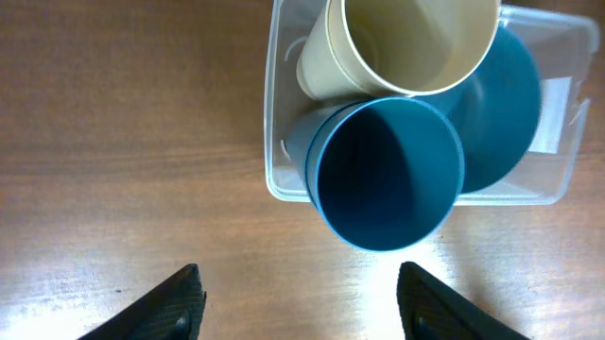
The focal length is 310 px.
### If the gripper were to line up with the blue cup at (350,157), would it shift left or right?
Right.

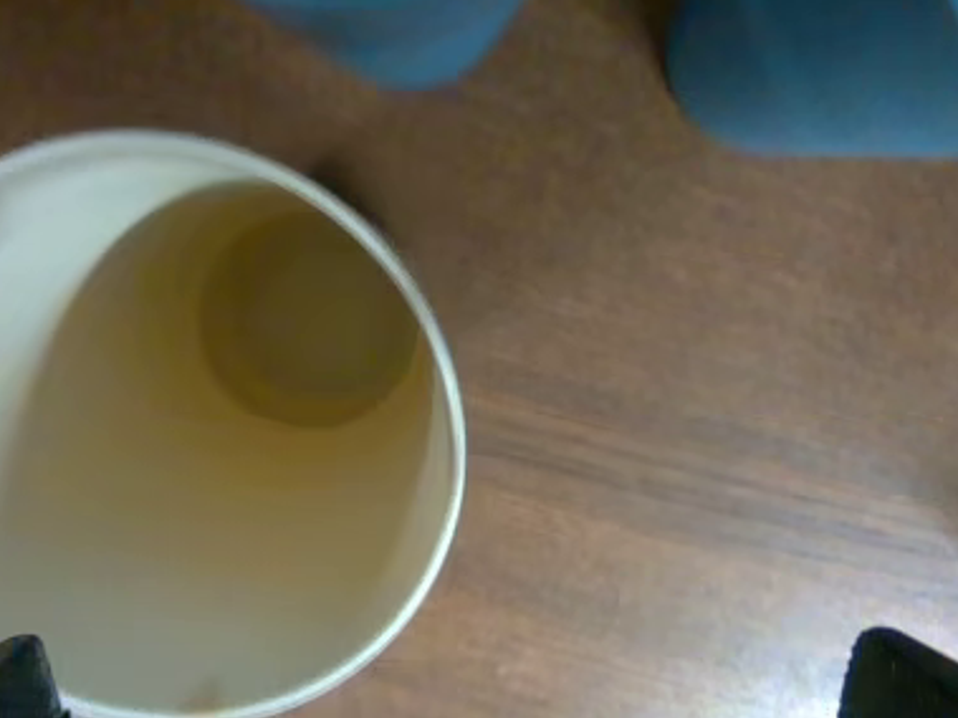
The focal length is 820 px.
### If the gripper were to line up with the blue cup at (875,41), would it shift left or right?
Right.

